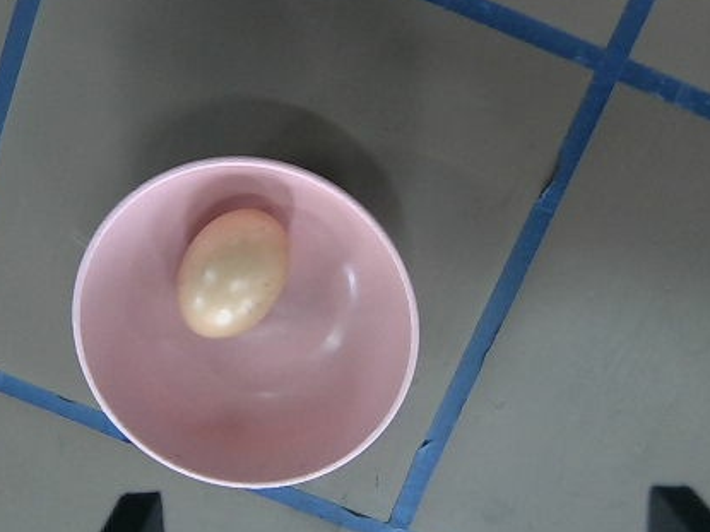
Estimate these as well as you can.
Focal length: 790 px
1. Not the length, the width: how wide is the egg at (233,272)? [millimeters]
44 mm
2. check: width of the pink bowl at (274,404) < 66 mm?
no
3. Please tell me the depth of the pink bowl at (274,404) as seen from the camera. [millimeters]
348 mm
